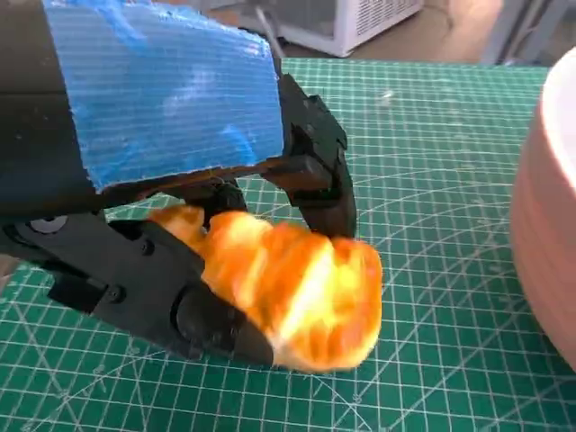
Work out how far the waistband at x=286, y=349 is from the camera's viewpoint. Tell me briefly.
I can't see the waistband here.
What's the as-the-crow-flies distance from the bread at x=301, y=288 to the point at x=556, y=138? Tell me briefly.
I get 93 mm.
Who is nearer to the camera, the point at x=468, y=252 or the point at x=276, y=296? Tell me briefly.
Looks like the point at x=276, y=296.
Say which is nearer to the lens: the point at x=131, y=77 or the point at x=347, y=391. Tell me briefly.
The point at x=131, y=77, I think.
